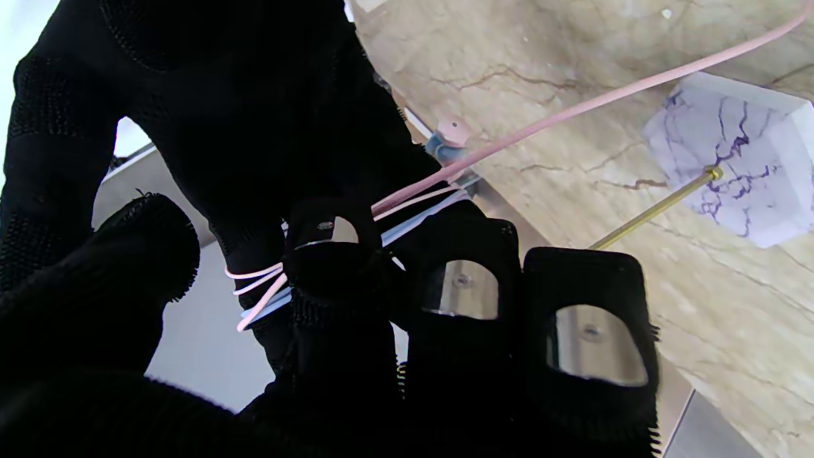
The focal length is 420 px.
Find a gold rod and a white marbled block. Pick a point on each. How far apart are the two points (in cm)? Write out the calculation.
Gold rod: at (711, 175), depth ≈ 21.7 cm
White marbled block: at (735, 125), depth ≈ 19.4 cm
Offset across the image ≈ 2.3 cm
Depth offset = 21.7 - 19.4 = 2.3 cm
Straight-line distance = √(offset across the image² + depth offset²) = √(2.3² + 2.3²) = 3.3 cm
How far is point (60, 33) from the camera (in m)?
0.117
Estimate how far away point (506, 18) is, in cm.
34.6
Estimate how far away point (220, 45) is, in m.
0.132
